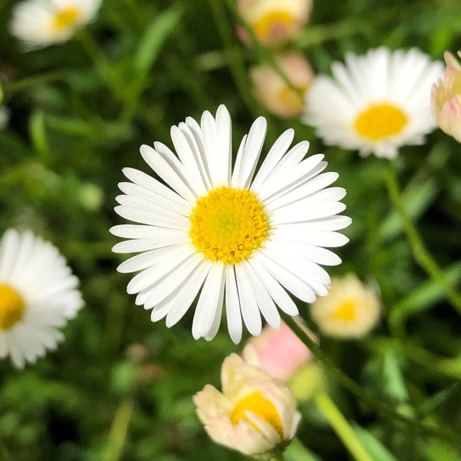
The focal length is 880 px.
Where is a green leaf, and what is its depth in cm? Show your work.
Pixel: (155, 38)
Endpoints: (136, 70), (175, 6)
Size in pixels = √((175 − 136)² + (70 − 6)²) = 75 px
True size ≈ 1.1 cm
Depth = focal length × true size / size in pixels = 880 × 1.1 / 75 = 12.9 cm
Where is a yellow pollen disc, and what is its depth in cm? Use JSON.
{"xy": [228, 225], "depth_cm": 8.2}
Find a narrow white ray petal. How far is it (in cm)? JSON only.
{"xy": [232, 306], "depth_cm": 7.6}
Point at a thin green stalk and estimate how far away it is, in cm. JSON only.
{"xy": [33, 82], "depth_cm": 10.5}
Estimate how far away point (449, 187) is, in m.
0.124
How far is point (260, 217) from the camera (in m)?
0.082
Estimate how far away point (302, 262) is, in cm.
7.7
